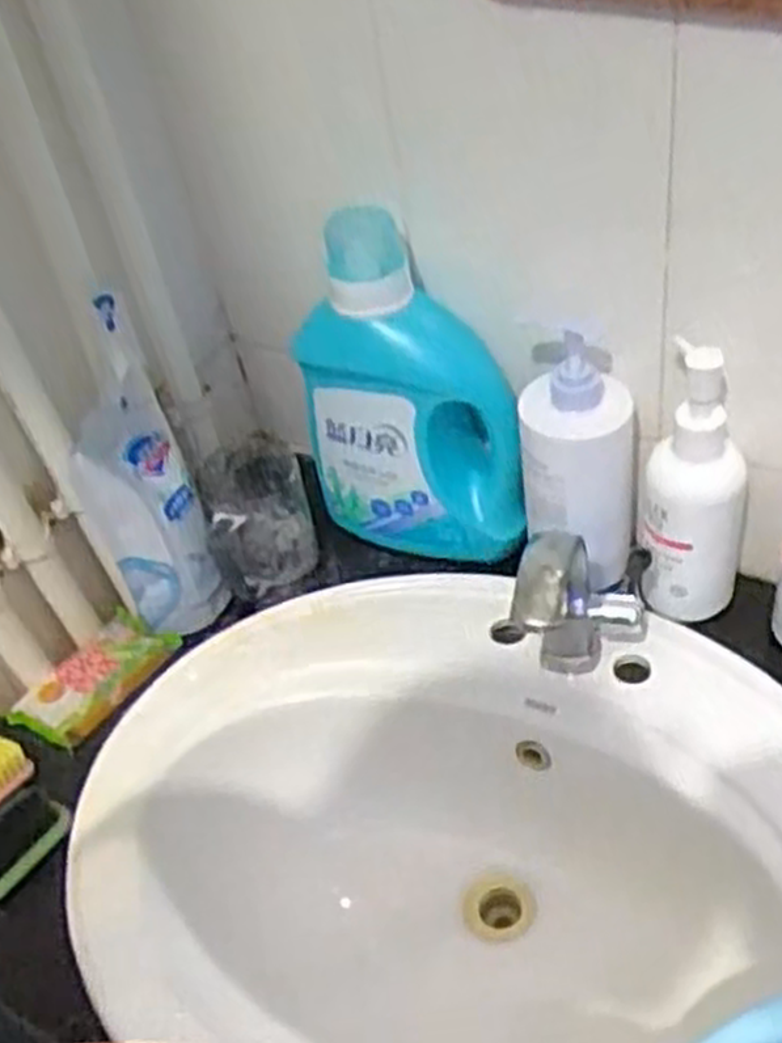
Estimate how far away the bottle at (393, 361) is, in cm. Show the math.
Opposite edges: (369, 206), (441, 559)
True size ≈ 27.8 cm
Apparent size = √((441 - 369)² + (559 - 206)²) = 360 px
Focal length ≈ 1050 px
Depth = focal length × true size / apparent size = 1050 × 27.8 / 360 = 81.1 cm
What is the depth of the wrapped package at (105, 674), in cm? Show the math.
Opposite edges: (8, 723), (181, 640)
True size ≈ 14.7 cm
Apparent size = √((181 - 8)² + (723 - 640)²) = 192 px
Depth = focal length × true size / apparent size = 1050 × 14.7 / 192 = 80.4 cm
